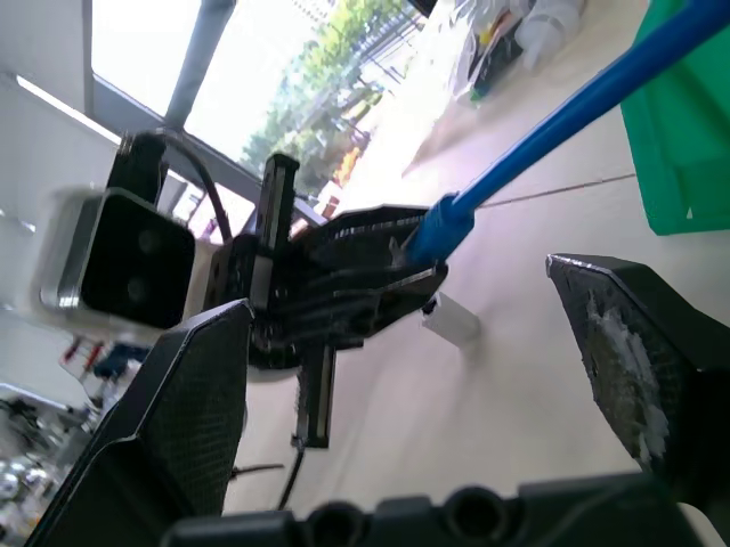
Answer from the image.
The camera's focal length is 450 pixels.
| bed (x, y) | bed not visible |
| white coupler pixel | (454, 319) |
